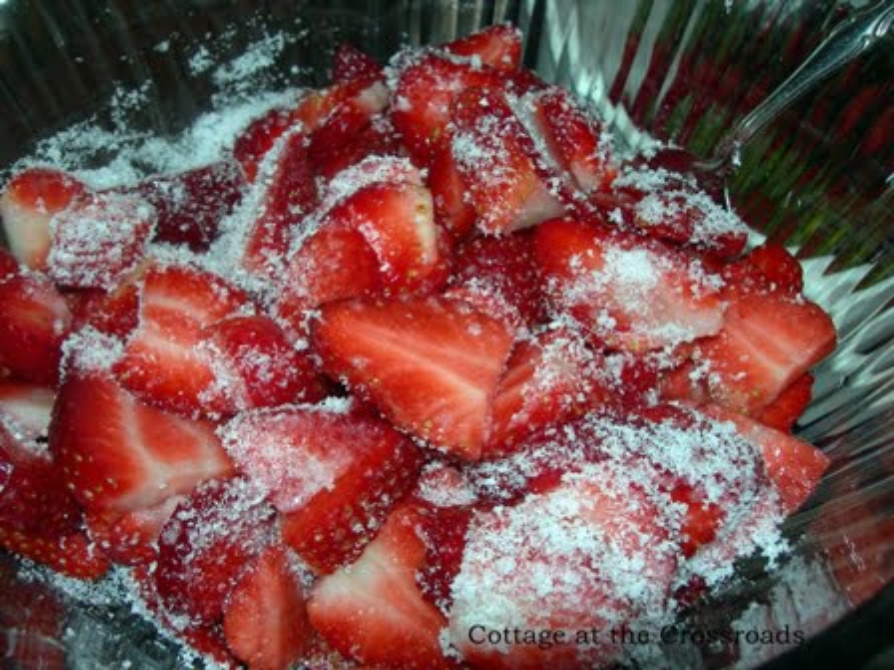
### How far would I have to move to get from point (98,419) to the sliced strawberry at (324,475) in a straight line?
3.9 cm.

### Depth of the sliced strawberry at (324,475) from the viewer?
22.3 cm.

### Find the depth of point (14,535).
23.4 cm.

### Estimate the camera's range to point (364,415).
23.2 cm.

### How far away from the viewer does point (98,419) sit?
23.0 cm.

### If I'm looking through this camera, how far away is point (94,240)?
25.0 cm.

